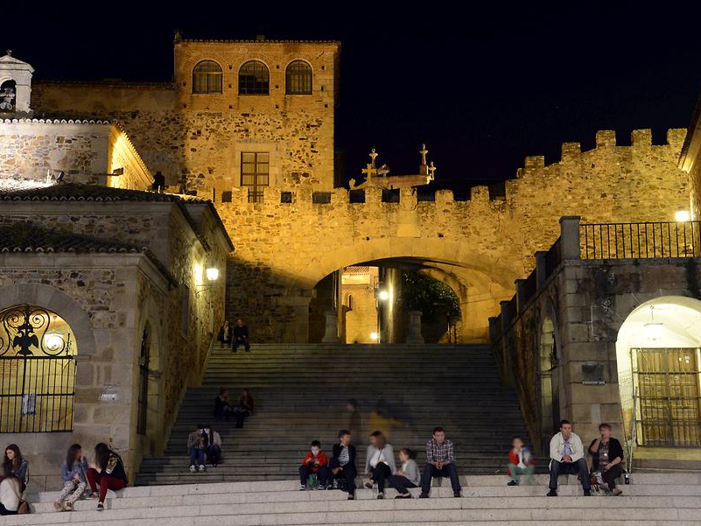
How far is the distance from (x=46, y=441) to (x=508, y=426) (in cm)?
889

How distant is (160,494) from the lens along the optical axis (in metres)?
14.4

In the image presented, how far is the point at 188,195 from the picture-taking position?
29.7 meters

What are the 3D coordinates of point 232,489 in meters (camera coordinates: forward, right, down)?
(14.43, -1.66, 3.19)

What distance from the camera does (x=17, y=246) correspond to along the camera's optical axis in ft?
57.0

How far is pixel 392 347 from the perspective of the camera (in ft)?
81.9

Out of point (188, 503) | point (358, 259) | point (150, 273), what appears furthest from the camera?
point (358, 259)

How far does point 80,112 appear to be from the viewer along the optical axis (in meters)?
33.5

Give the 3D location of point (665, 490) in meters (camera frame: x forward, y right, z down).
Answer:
(13.77, 4.21, 3.04)

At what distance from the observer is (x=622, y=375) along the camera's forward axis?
1858 centimetres

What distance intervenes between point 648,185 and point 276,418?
614 inches

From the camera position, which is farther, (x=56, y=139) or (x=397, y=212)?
(x=397, y=212)

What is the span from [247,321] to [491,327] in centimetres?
829

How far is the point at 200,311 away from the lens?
24.2 m

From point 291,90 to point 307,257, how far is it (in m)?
6.27

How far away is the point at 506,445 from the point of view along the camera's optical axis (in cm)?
1937

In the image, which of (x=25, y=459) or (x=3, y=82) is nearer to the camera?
(x=25, y=459)

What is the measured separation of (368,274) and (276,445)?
4039 centimetres

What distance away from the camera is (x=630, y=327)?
62.9ft

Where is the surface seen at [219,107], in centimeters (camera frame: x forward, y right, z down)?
(3374, -432, -513)

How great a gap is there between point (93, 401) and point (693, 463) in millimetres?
9603

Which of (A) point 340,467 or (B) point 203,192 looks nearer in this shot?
(A) point 340,467

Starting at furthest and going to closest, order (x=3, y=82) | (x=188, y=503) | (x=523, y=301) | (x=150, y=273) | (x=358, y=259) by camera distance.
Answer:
(x=358, y=259) → (x=3, y=82) → (x=523, y=301) → (x=150, y=273) → (x=188, y=503)
